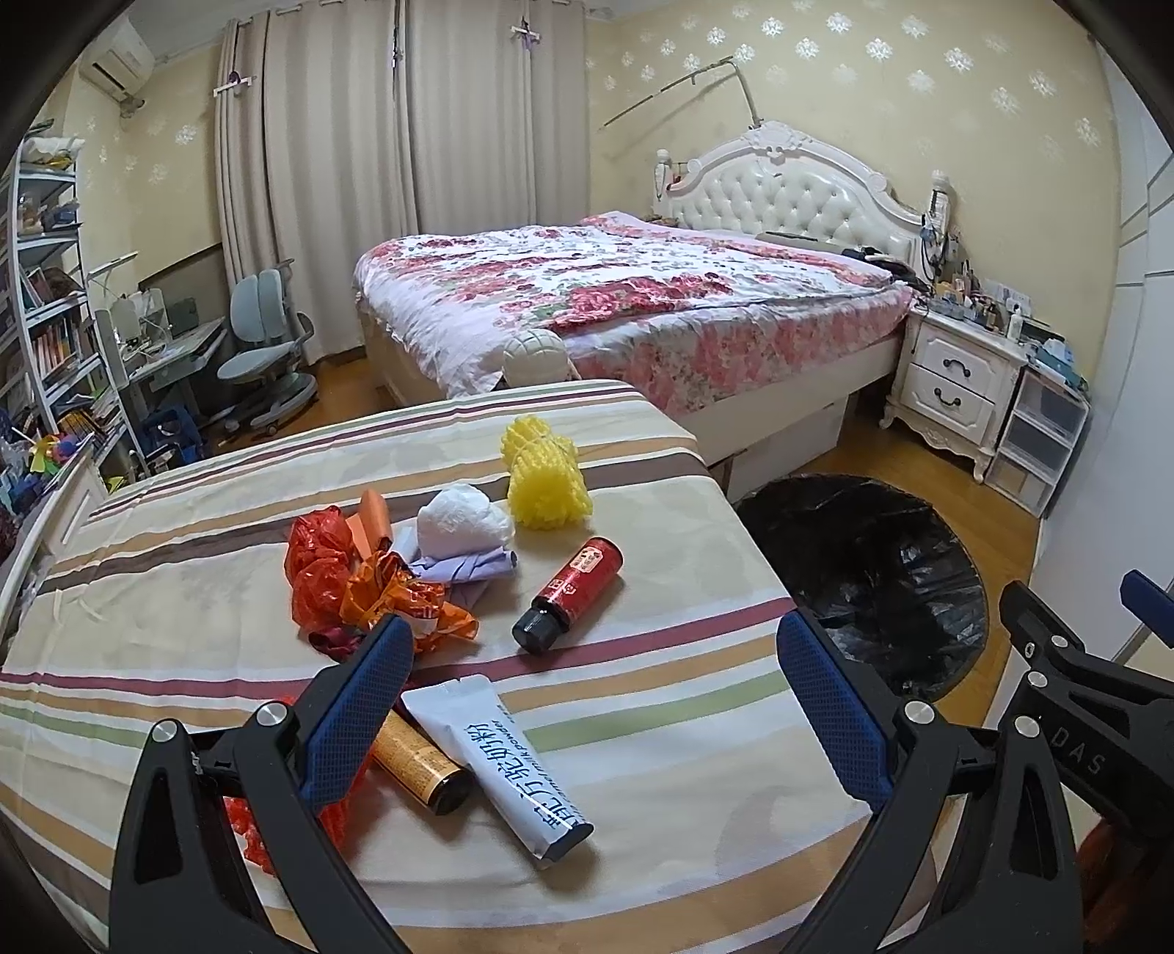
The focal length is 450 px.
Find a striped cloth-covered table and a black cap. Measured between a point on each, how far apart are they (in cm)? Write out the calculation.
Striped cloth-covered table: pixel (219, 529), depth: about 28.9 cm
Black cap: pixel (536, 630), depth: about 19.9 cm
Gap across the image: about 29.8 cm
Depth gap = 28.9 - 19.9 = 9.0 cm
Straight-line distance = sqrt(gap across the image^2 + depth gap^2) = sqrt(29.8^2 + 9.0^2) = 31.1 cm
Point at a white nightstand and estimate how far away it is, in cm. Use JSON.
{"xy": [954, 374], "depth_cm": 126.5}
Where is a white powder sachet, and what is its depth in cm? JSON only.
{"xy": [507, 770], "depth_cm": 13.7}
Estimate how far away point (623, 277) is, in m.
0.879
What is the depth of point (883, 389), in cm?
171.7
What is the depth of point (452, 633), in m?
0.207
